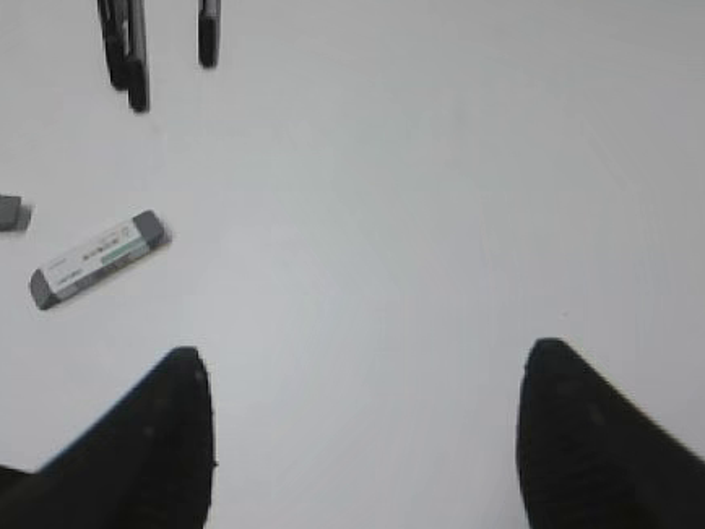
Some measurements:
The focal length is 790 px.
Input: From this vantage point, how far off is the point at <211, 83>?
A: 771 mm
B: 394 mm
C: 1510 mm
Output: B
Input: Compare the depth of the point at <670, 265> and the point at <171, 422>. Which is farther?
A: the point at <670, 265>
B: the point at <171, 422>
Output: A
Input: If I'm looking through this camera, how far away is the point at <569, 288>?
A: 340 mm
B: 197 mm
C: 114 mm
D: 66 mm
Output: A
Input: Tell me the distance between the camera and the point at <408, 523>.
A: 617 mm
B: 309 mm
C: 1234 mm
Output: B
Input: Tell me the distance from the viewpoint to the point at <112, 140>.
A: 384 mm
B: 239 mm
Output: A
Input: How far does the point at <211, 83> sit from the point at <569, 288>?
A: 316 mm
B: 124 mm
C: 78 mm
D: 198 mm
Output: D
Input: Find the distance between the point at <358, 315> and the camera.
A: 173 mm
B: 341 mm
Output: B
